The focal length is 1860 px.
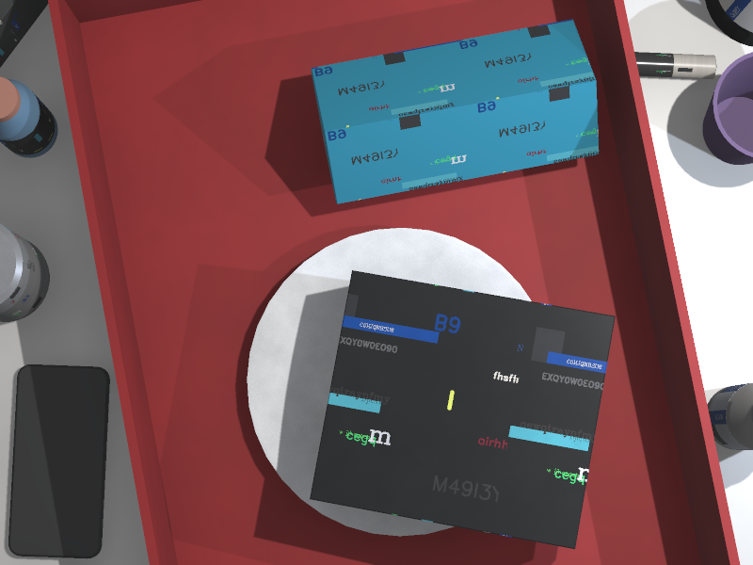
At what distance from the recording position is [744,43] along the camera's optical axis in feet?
4.697

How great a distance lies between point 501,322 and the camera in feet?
4.278

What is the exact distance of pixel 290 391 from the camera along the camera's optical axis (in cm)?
139.5

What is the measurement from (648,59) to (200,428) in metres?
0.441

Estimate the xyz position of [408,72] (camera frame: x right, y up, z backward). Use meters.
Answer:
(0.024, 0.154, -1.355)

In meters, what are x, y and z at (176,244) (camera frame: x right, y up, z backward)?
(-0.152, 0.029, -1.413)

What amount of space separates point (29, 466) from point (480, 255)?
1.226ft

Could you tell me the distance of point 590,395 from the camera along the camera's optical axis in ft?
4.242

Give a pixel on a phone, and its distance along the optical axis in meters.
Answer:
(59, 461), 1.393 meters

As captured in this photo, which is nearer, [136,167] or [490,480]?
[490,480]

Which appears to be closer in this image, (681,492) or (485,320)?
(485,320)

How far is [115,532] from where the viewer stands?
4.584ft

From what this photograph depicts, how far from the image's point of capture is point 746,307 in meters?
1.417

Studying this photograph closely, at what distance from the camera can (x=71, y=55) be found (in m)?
1.328

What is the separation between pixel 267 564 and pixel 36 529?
175 mm

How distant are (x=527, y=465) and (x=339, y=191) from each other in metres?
0.245

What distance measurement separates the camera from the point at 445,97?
133.0 centimetres

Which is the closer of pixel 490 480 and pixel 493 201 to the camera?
pixel 490 480

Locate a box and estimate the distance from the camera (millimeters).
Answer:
(463, 409), 1300 millimeters
